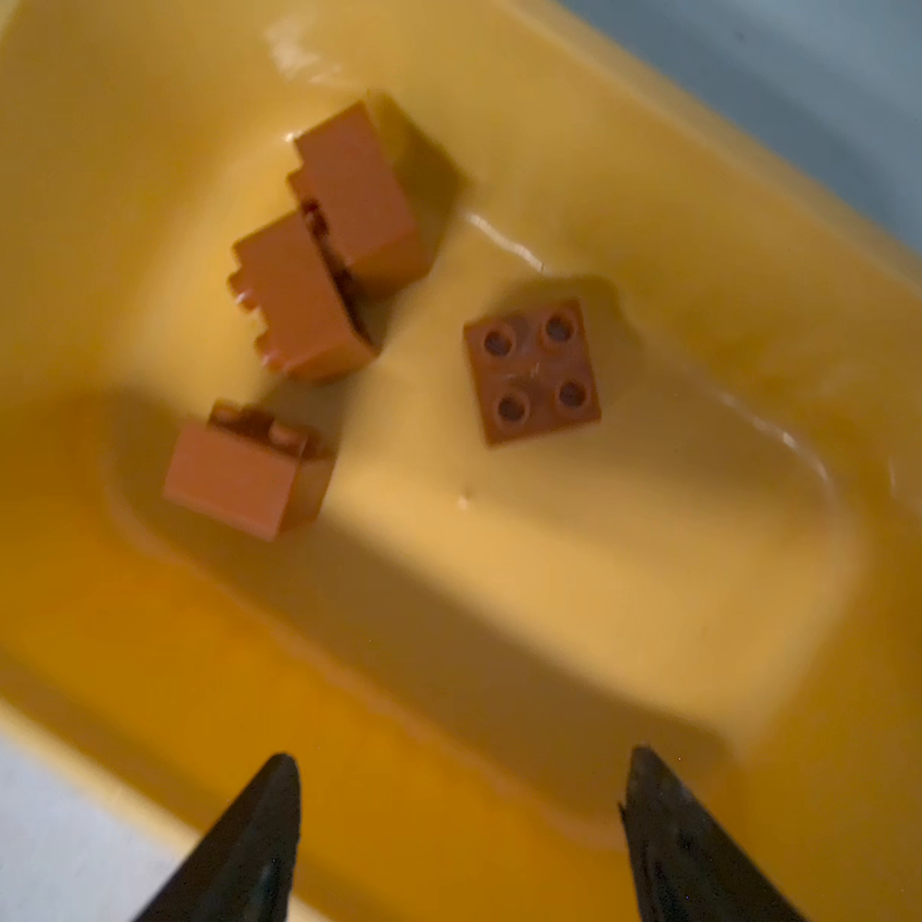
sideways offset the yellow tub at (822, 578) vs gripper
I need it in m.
0.115 metres right

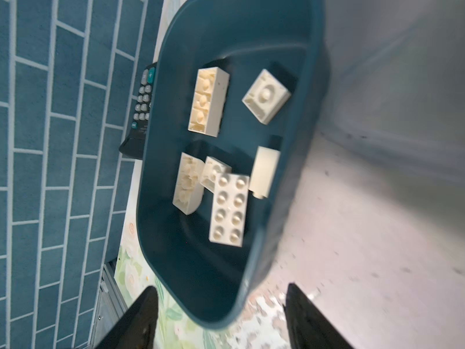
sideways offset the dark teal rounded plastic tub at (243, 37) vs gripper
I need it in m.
0.025 metres right

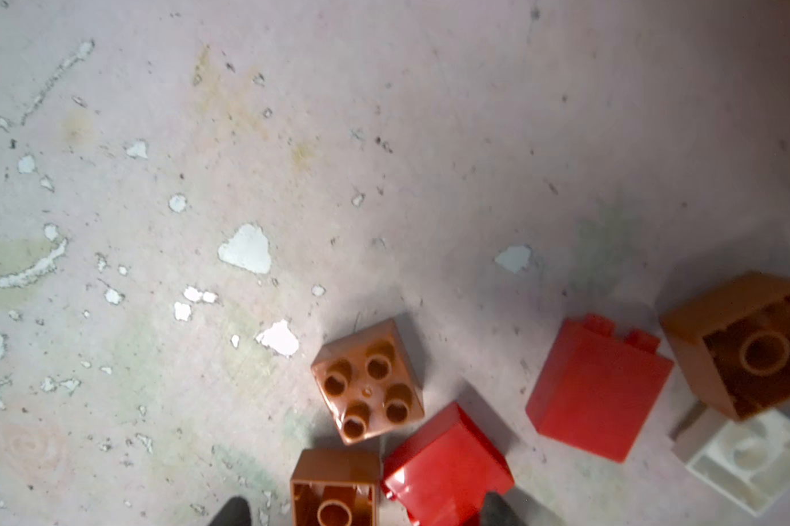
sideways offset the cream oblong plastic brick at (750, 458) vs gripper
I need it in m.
0.138 metres right

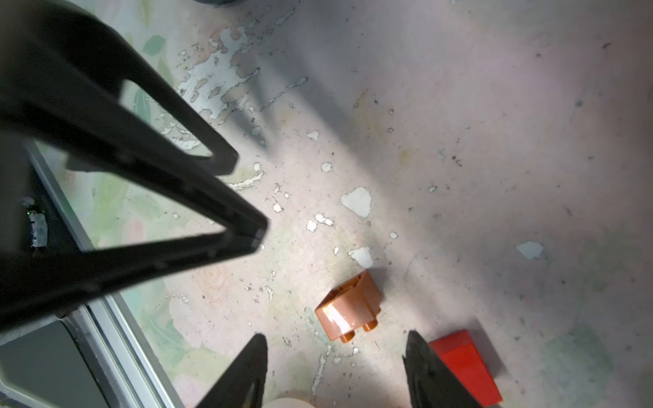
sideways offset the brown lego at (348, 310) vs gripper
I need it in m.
0.010 metres right

